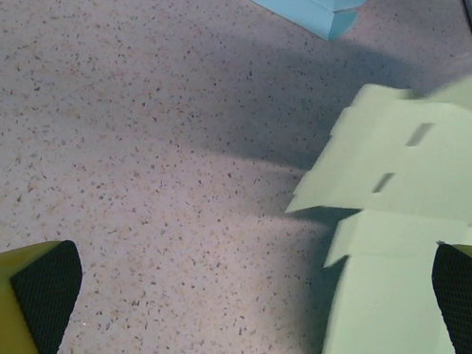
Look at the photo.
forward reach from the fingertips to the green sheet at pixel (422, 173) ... 170 mm.
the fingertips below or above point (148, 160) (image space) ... Below.
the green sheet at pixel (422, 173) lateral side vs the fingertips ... Right.
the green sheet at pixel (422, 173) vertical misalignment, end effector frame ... Down 88 mm.
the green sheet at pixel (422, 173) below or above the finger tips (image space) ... Above.
